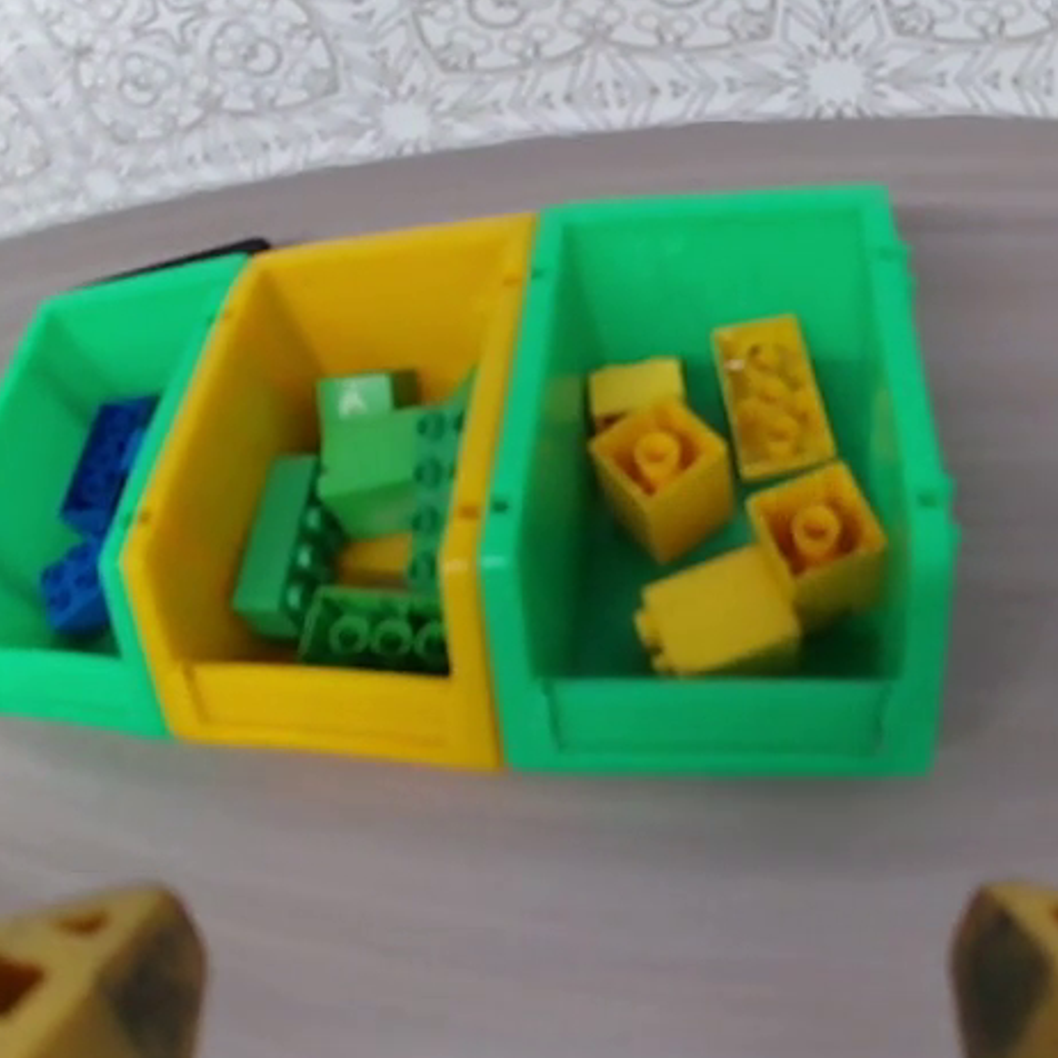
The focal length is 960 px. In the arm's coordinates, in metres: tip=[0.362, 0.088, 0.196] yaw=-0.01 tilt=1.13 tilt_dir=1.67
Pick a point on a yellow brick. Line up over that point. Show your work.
Yellow brick: at (662, 461)
Going straight down, the gripper lands at: (749, 1027)
Error right in the picture ≈ -0.011 m
Error up in the picture ≈ 0.172 m
Picture right, in the arm's axes = (cos(yaw), sin(yaw)) = (cos(-0.01), sin(-0.01)) = (1.000, -0.010)
Picture up, in the arm's axes = (-sin(yaw), cos(yaw)) = (0.010, 1.000)
Move = error right · picture right + error up · picture up = -0.011 · (1.000, -0.010) + 0.172 · (0.010, 1.000) = (-0.009, 0.172) m
New position = tip + move = (0.362, 0.088) + (-0.009, 0.172) = (0.353, 0.260) m
Length of the move = √((-0.009)² + 0.172²) = 0.172 m
Lined up before the move (within 0.02 m)? 0.172 ≥ 0.02, so no
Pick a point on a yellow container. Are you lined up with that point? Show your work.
Yellow container: at (427, 298)
Going straight down, the gripper lands at: (749, 1027)
Error right in the picture ≈ -0.092 m
Error up in the picture ≈ 0.250 m
Picture right, in the arm's axes = (cos(yaw), sin(yaw)) = (cos(-0.01), sin(-0.01)) = (1.000, -0.010)
Picture up, in the arm's axes = (-sin(yaw), cos(yaw)) = (0.010, 1.000)
Move = error right · picture right + error up · picture up = -0.092 · (1.000, -0.010) + 0.250 · (0.010, 1.000) = (-0.089, 0.251) m
New position = tip + move = (0.362, 0.088) + (-0.089, 0.251) = (0.273, 0.339) m
Length of the move = √((-0.089)² + 0.251²) = 0.266 m
Lined up (within 0.02 m)? 0.266 ≥ 0.02, so no
